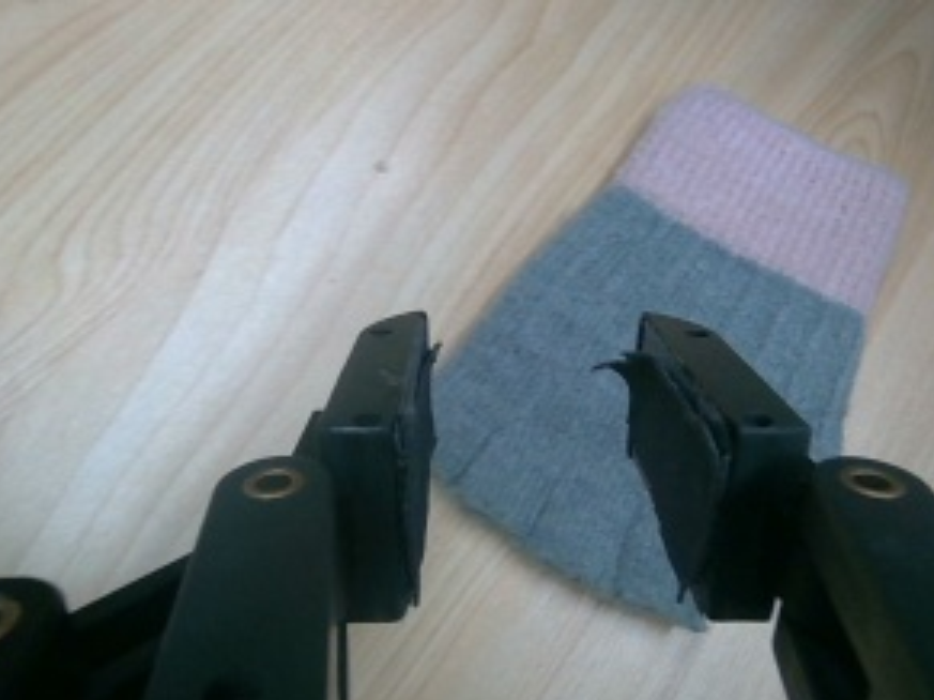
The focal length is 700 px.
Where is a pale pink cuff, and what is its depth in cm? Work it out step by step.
Pixel: (784, 200)
Opposite edges: (646, 133), (889, 250)
Span in the image = √((889 − 646)² + (250 − 133)²) = 270 px
Real span ≈ 8.1 cm
Distance = focal length × real span / span in the image = 700 × 8.1 / 270 = 21.0 cm
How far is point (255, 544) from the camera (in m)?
0.067
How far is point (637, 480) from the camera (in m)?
0.181
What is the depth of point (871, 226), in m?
0.206
